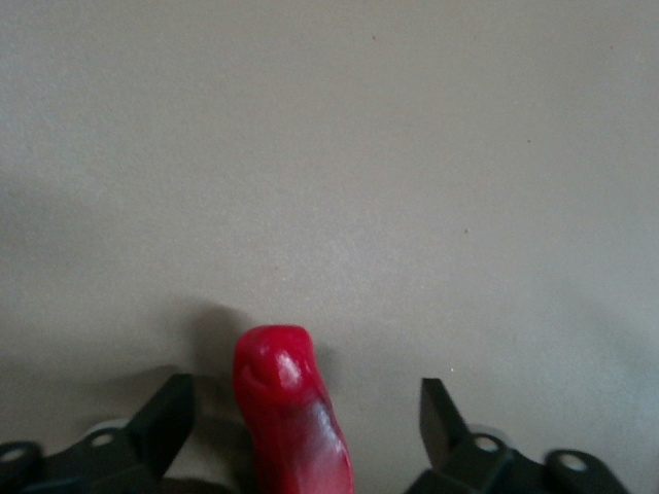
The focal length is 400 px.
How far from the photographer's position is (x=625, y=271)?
11.21 inches

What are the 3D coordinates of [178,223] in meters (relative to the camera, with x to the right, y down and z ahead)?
(-0.057, -0.010, 0.149)

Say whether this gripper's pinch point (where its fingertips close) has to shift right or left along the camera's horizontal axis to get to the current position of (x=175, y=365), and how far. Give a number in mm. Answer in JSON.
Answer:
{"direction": "left", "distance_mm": 49}

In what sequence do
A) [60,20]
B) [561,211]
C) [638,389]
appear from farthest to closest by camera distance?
[638,389]
[561,211]
[60,20]

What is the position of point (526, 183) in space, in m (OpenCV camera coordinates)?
(0.115, -0.040, 0.234)

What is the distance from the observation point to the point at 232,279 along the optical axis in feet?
0.520

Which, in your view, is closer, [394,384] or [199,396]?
[199,396]

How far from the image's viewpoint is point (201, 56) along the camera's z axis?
15.0cm

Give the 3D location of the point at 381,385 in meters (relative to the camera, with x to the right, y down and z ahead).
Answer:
(0.024, 0.065, 0.193)

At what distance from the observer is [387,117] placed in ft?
0.621

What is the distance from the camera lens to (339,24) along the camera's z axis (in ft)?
0.576

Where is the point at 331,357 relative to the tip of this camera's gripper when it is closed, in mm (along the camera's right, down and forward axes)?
(10, -14, 16)

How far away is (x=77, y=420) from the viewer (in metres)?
0.136

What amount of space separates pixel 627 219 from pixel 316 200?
0.245 metres

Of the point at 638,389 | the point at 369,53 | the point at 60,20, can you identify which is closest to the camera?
the point at 60,20

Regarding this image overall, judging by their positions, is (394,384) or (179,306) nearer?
(179,306)

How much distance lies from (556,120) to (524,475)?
0.219 m

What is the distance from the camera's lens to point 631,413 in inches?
11.65

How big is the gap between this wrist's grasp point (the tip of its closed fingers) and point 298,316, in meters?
0.035

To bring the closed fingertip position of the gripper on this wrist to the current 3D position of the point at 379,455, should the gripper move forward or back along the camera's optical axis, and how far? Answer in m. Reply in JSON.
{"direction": "forward", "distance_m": 0.030}

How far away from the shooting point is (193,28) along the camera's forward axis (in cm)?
14.9

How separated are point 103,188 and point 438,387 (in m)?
0.136

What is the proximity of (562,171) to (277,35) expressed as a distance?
19.2 cm

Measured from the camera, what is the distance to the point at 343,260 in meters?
0.181

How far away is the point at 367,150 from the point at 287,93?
0.044 metres

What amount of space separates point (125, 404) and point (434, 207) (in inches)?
6.33

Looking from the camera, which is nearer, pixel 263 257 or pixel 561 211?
pixel 263 257
